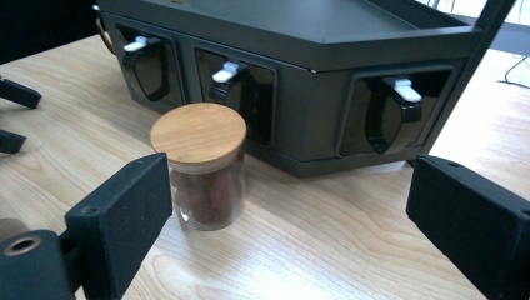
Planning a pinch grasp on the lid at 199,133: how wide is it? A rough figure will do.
Approx. 6 centimetres

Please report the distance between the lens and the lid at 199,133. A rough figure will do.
Approx. 17 centimetres

